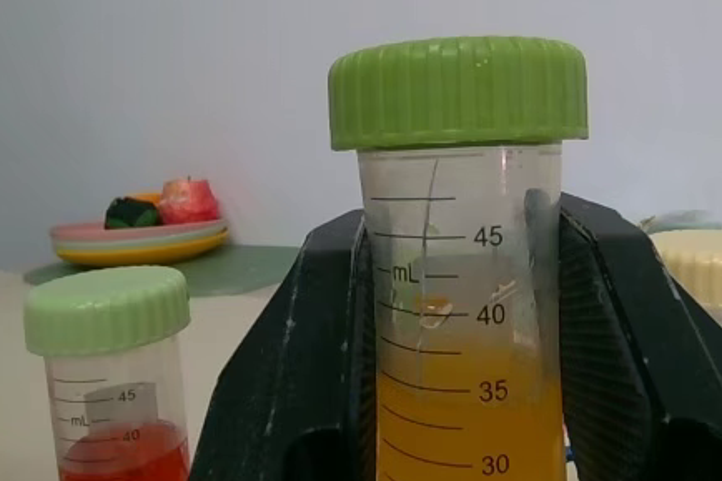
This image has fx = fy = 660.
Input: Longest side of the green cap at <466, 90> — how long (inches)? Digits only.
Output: 1.3
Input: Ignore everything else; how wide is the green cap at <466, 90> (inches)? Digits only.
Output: 0.5
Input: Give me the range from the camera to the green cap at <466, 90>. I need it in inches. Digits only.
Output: 3.1
